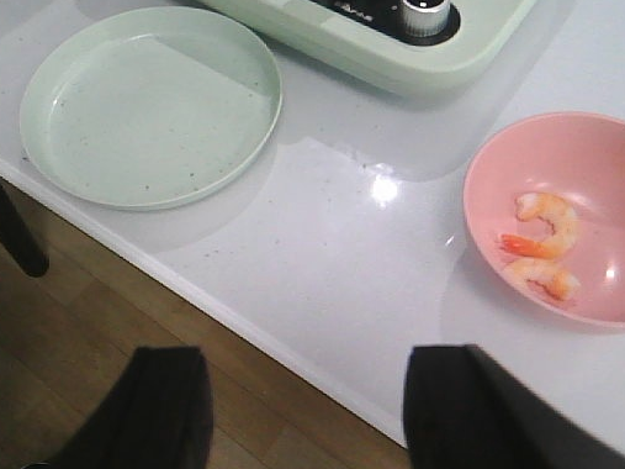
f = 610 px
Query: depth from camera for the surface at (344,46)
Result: The depth of the surface at (344,46) is 40.1 cm.
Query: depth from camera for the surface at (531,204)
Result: The depth of the surface at (531,204) is 37.9 cm.
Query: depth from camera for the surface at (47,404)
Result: The depth of the surface at (47,404) is 115.0 cm.
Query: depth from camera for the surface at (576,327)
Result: The depth of the surface at (576,327) is 31.0 cm.
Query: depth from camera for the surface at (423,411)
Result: The depth of the surface at (423,411) is 9.8 cm.
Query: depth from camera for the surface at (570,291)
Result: The depth of the surface at (570,291) is 34.8 cm.
